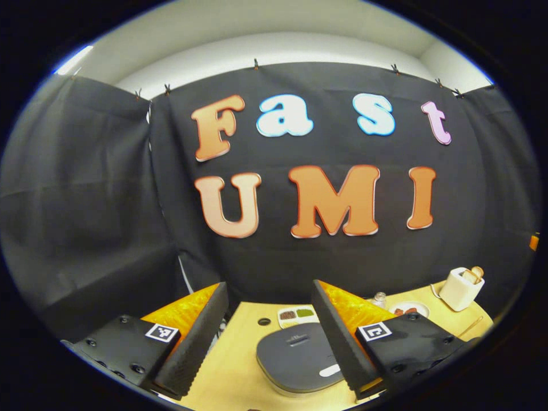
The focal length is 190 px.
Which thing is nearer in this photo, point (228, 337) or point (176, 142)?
point (228, 337)

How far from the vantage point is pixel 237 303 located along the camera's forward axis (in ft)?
3.09

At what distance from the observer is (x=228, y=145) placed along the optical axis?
73.9 cm

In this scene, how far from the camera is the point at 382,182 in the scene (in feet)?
2.12

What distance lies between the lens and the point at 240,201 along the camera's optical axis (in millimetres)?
763

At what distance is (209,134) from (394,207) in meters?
0.89

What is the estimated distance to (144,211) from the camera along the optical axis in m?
0.70

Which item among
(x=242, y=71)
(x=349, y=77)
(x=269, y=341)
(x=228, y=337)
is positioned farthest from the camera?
(x=242, y=71)

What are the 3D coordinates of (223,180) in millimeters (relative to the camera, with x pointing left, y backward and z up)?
(220, -767, 124)

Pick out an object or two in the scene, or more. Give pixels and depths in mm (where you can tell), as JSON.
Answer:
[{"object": "rice cooker", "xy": [297, 359]}, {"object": "small divided dish", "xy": [297, 314], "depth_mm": 642}, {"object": "white toaster", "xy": [460, 288]}, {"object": "bottle", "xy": [379, 299], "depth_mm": 460}, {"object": "tabletop", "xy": [237, 365]}]

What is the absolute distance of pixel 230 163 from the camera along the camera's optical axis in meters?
0.75

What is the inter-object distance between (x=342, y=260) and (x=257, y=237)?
39.1 cm

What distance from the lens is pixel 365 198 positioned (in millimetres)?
662

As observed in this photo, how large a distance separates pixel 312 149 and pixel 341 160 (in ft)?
0.40

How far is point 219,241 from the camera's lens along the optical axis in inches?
33.39

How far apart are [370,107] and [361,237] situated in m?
0.65

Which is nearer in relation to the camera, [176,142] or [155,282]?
[155,282]

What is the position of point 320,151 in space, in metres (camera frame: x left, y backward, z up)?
(-0.185, -0.675, 0.241)
